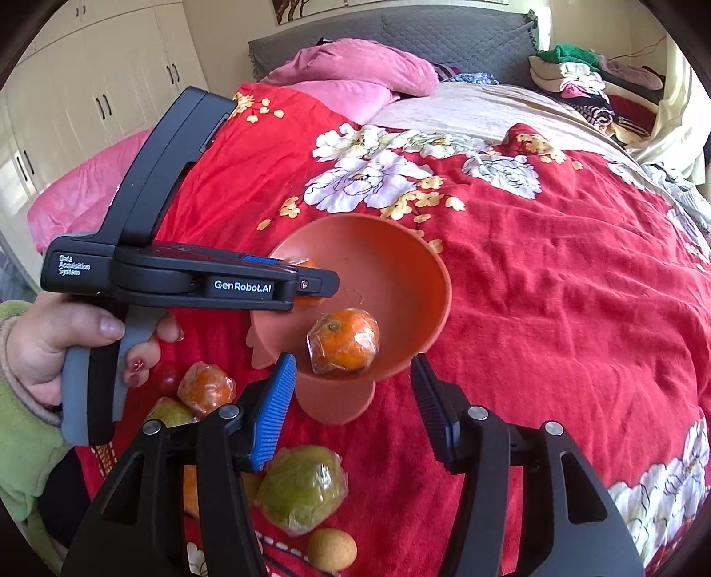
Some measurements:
Question: distance the spot at (385, 208) and the spot at (422, 468)
Use cm.
Answer: Approx. 22.3 cm

Question: distance the spot at (224, 118) and the spot at (533, 463)
Use cm.
Answer: Approx. 17.8 cm

Question: distance the spot at (135, 415) and the spot at (467, 100)
Use cm.
Answer: Approx. 110.7 cm

Question: does the spot at (385, 208) sit closer to the lens than the spot at (218, 390) does
Write 1 for yes and 0 for no.
Answer: 0

Question: Would the spot at (467, 100) be more than 200 cm from the camera in this shot? Write 1 for yes and 0 for no.
Answer: 0

Question: How far into the scene is the spot at (422, 468), counting from the camera? Use cm.
Answer: Approx. 11.1 cm

